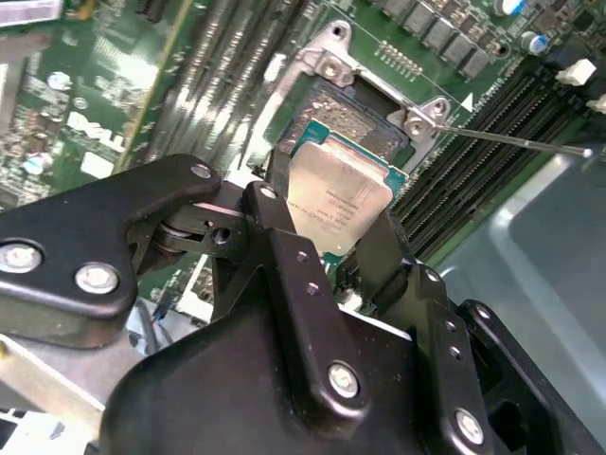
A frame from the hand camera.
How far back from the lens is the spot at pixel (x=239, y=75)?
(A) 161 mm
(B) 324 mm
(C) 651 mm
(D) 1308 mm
(A) 161 mm
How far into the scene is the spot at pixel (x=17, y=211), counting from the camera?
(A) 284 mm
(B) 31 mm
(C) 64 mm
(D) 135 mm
(C) 64 mm
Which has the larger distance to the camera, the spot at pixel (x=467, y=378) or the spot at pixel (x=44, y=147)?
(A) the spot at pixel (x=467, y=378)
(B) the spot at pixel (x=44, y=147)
(B) the spot at pixel (x=44, y=147)
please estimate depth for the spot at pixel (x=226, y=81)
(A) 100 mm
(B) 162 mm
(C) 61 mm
(B) 162 mm
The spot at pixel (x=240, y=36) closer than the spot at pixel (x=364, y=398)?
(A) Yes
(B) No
(B) No
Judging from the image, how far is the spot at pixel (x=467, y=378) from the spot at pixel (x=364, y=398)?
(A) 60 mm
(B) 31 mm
(B) 31 mm
